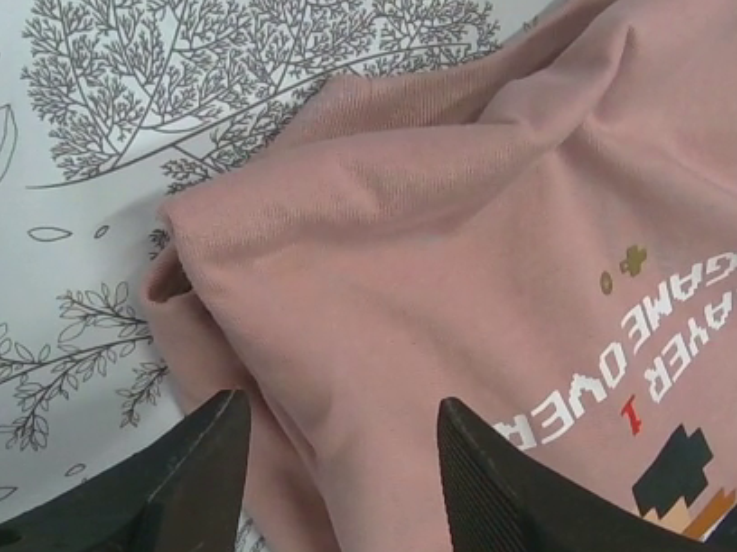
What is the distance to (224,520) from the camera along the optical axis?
0.122m

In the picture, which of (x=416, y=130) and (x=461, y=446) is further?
(x=416, y=130)

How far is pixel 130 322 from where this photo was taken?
0.169 meters

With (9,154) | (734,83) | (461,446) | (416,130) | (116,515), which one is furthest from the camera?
(734,83)

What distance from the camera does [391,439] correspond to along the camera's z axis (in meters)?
0.186

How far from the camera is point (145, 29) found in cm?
15.9

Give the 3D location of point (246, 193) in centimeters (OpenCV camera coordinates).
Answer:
(-2.6, -1.7, 15.3)

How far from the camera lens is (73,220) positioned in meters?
0.158

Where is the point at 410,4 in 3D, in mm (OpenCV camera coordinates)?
(11, -73, 196)

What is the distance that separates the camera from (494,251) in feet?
0.662

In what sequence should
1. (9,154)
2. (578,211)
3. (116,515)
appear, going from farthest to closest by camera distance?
1. (578,211)
2. (9,154)
3. (116,515)

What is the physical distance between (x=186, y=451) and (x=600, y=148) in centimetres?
14.8

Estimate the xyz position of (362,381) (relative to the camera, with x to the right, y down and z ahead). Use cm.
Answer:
(-0.2, 2.7, 17.9)

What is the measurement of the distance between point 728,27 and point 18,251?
0.209m

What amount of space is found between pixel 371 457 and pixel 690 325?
0.134 m

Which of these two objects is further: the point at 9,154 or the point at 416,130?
the point at 416,130

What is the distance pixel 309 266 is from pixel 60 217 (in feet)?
0.187

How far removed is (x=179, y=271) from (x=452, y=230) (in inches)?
2.88

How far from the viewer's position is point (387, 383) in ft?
0.608

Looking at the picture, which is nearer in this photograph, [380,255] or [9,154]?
[9,154]

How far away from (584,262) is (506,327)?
32mm

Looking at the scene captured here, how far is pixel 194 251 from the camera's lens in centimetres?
15.0

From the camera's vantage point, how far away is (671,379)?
0.793 feet
